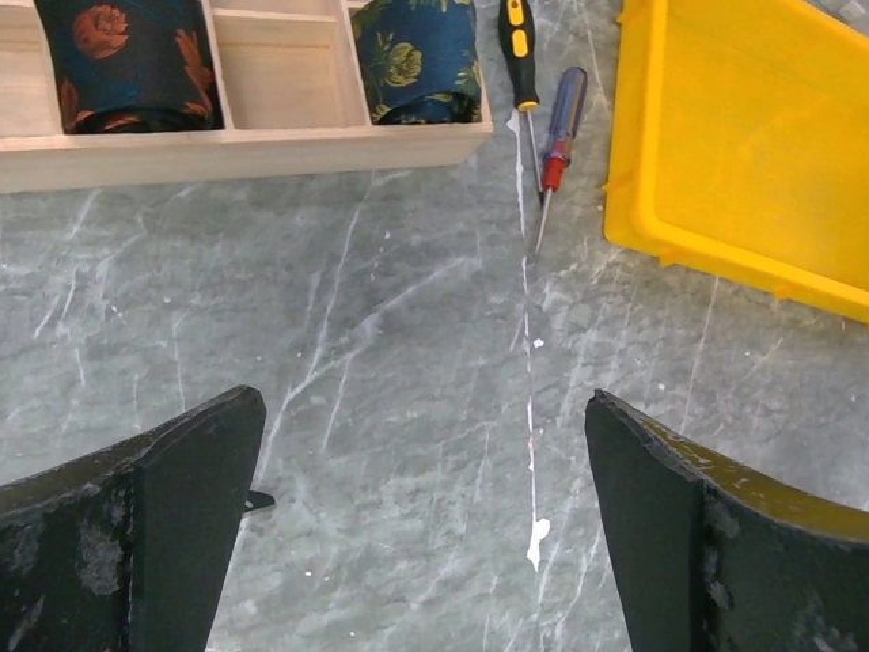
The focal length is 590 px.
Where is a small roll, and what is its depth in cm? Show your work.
Pixel: (412, 33)
Edge pixels: (360, 63), (477, 59)
Span in the image = √((477 - 360)² + (63 - 59)²) = 117 px
Real span ≈ 6.5 cm
Distance = focal length · real span / span in the image = 590 · 6.5 / 117 = 32.8 cm
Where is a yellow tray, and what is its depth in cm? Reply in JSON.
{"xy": [788, 179], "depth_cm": 53.5}
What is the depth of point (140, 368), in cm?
31.6
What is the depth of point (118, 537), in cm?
8.4
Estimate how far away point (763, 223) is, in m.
0.515
